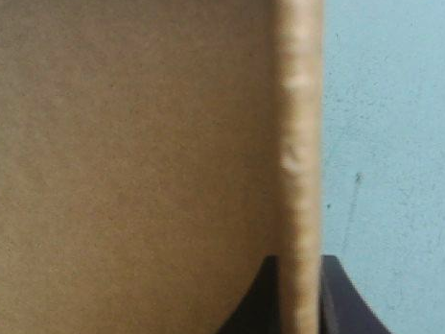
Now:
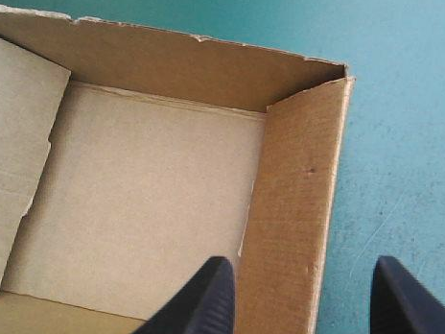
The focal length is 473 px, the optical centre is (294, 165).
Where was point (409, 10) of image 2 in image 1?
out of view
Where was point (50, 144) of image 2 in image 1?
out of view
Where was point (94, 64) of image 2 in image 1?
out of view
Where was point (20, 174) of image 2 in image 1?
out of view
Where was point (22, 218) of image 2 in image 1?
out of view
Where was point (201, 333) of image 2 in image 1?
on the gripper
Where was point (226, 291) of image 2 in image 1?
on the gripper
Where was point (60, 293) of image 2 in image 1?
out of view
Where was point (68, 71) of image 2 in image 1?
out of view
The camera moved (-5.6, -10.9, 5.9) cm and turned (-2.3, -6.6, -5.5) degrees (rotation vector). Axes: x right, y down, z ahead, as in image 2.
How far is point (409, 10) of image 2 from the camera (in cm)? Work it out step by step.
In image 1: out of view, so can't triangulate
Estimated depth: about 41.8 cm
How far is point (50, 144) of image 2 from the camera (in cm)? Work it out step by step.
In image 1: out of view, so can't triangulate
Estimated depth: about 38.8 cm
